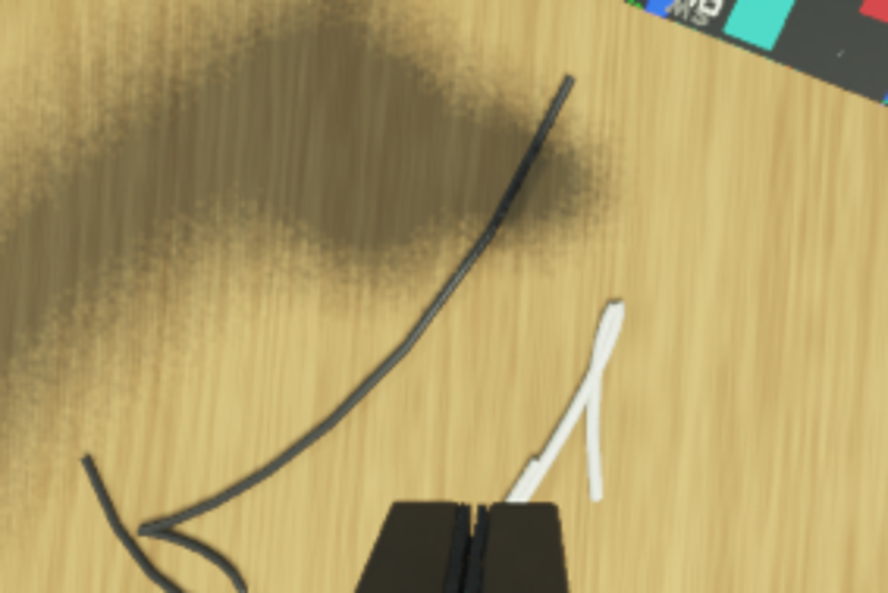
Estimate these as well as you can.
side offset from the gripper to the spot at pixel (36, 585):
Left: 16.4 cm
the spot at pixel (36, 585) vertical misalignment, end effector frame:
Down: 12.6 cm
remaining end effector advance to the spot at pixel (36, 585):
13.1 cm
